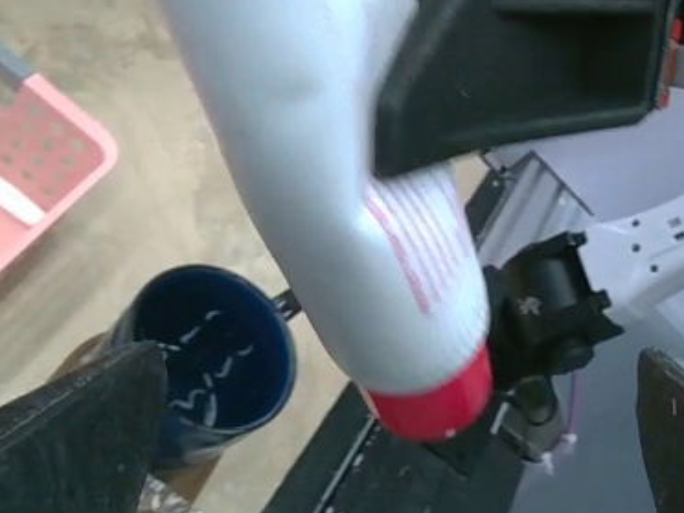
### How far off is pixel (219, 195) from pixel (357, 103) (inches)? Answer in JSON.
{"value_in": 19.6}

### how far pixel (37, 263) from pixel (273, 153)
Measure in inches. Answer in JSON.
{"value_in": 16.8}

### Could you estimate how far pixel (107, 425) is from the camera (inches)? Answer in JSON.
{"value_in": 5.0}

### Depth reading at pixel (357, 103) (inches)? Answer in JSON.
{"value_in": 4.1}

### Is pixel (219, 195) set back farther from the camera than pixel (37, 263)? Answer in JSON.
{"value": true}

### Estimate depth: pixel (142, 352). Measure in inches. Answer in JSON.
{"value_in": 5.6}

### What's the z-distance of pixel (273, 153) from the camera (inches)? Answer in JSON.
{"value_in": 4.0}

